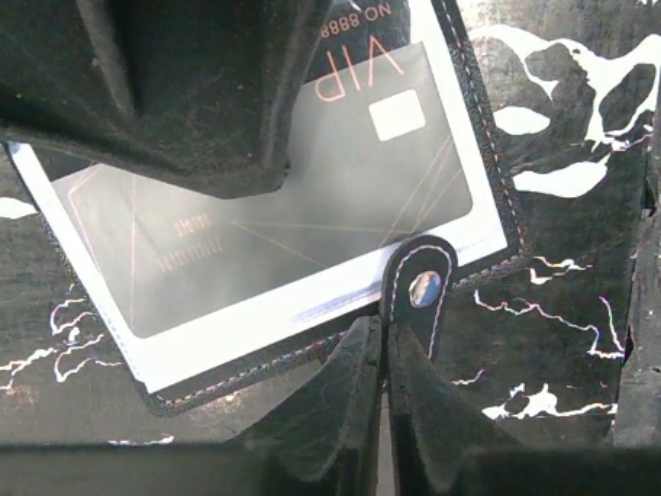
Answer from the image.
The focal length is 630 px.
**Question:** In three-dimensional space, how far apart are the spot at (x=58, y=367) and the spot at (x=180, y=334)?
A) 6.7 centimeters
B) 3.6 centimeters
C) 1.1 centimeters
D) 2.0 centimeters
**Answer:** B

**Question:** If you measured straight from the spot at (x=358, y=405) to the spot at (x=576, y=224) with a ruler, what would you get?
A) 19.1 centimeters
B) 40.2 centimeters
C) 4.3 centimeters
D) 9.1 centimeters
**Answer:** D

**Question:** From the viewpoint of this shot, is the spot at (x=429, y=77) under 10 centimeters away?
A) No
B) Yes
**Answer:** A

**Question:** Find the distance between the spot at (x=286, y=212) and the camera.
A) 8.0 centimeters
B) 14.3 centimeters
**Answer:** B

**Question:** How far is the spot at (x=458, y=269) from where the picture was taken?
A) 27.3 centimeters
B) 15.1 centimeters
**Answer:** B

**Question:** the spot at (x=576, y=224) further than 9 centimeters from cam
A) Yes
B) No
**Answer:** A

